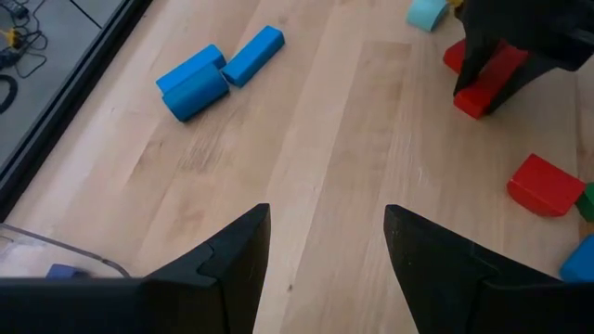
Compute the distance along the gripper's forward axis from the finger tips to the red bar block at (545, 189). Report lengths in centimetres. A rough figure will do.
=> 10 centimetres
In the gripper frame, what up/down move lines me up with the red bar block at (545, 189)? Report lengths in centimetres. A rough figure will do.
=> down 3 centimetres
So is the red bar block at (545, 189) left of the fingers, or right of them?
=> right
